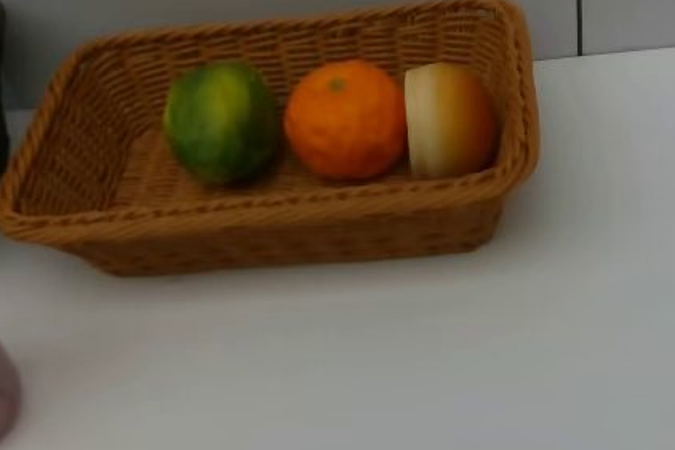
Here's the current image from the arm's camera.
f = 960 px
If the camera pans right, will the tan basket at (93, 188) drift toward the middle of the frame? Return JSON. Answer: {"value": "no"}
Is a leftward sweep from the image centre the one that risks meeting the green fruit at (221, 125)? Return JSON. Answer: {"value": "yes"}
